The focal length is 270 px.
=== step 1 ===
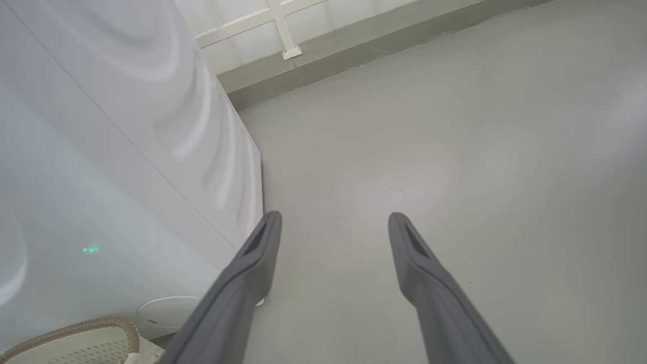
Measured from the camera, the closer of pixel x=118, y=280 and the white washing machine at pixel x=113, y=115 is the white washing machine at pixel x=113, y=115.
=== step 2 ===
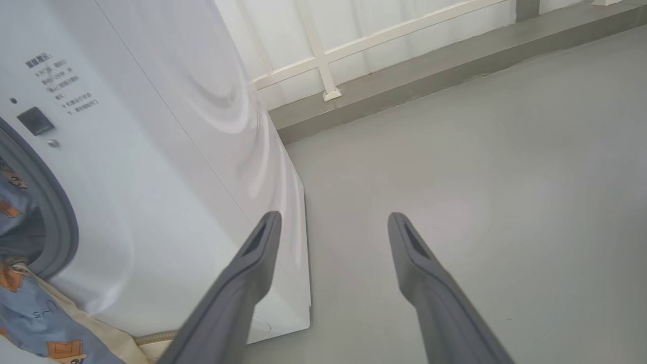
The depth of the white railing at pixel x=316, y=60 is 112 cm.
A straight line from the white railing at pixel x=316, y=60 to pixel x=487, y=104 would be 66 cm long.
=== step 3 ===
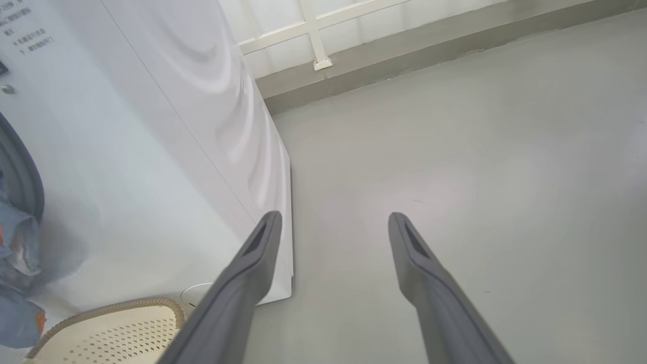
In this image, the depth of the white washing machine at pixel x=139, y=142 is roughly 25 cm.
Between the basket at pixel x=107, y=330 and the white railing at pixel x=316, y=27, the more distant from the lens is the white railing.
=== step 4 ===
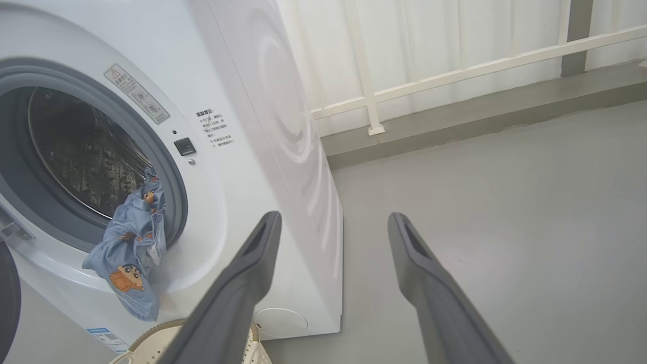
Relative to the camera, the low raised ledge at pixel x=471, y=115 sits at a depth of 116 cm.
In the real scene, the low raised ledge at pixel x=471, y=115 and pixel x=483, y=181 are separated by 42 cm, point to point.
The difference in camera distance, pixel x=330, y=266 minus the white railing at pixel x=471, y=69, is -57 cm.
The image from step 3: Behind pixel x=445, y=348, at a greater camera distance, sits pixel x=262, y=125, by 56 cm.
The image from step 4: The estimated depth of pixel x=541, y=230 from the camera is 64 cm.
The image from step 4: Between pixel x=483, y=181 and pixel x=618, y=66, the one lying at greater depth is pixel x=618, y=66.
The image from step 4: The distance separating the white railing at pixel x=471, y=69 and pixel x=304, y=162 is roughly 99 cm.
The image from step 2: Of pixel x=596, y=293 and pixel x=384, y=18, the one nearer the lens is pixel x=596, y=293.
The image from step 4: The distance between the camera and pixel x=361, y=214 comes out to 92 cm.
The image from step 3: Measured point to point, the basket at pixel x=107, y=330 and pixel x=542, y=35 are 152 cm apart.
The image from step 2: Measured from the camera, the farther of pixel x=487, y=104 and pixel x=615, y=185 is pixel x=487, y=104.
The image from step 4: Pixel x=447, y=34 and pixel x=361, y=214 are 84 cm apart.
